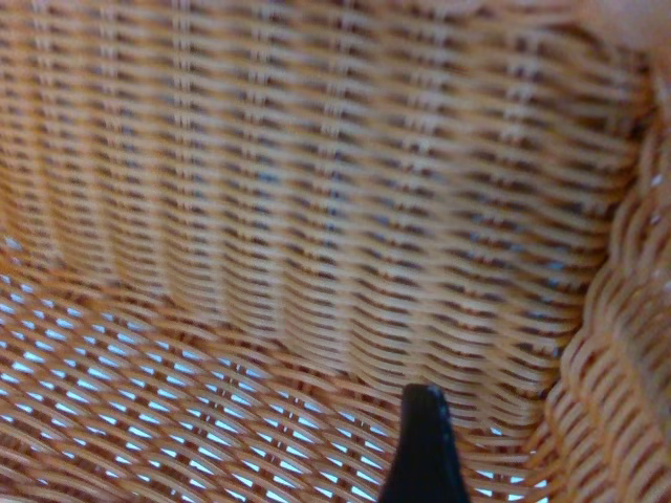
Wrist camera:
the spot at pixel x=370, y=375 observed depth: 214 mm
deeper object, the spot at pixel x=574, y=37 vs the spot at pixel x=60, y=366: the spot at pixel x=60, y=366
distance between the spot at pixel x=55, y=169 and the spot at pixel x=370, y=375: 135 mm
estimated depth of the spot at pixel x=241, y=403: 214 mm
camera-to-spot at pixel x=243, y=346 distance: 229 mm
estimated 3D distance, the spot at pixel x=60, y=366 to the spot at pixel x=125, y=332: 24 mm
